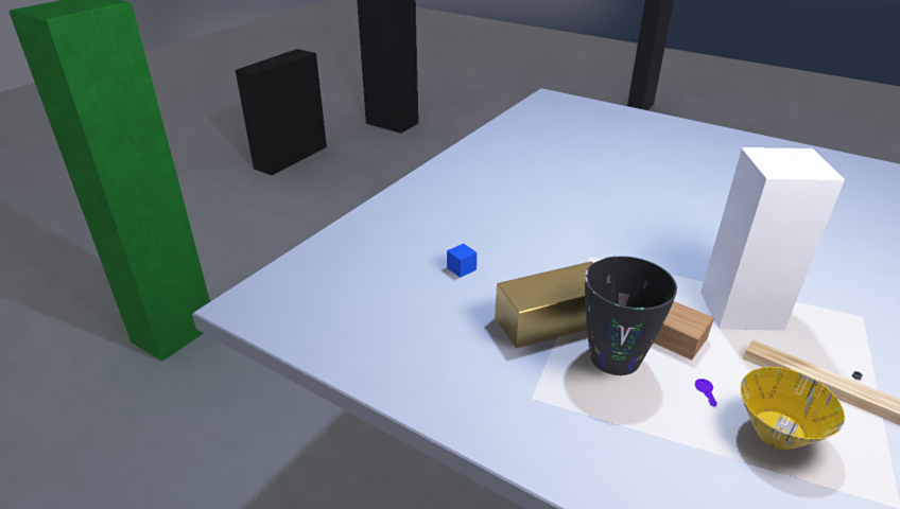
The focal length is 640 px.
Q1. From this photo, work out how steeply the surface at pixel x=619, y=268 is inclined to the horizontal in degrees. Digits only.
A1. 84

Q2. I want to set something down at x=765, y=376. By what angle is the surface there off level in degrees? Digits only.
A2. 63

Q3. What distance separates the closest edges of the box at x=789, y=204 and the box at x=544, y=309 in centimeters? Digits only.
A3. 13.3

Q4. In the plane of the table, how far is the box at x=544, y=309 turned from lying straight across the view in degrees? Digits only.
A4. 21

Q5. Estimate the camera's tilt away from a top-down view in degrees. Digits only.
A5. 56

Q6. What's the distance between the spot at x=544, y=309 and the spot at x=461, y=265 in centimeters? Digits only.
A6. 16.9

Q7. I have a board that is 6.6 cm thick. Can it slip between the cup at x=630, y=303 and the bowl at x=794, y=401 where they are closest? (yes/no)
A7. Yes

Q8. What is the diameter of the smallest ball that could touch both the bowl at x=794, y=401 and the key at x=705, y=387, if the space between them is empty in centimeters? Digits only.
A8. 3.6

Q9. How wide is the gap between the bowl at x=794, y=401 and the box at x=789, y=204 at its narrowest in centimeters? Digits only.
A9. 11.9

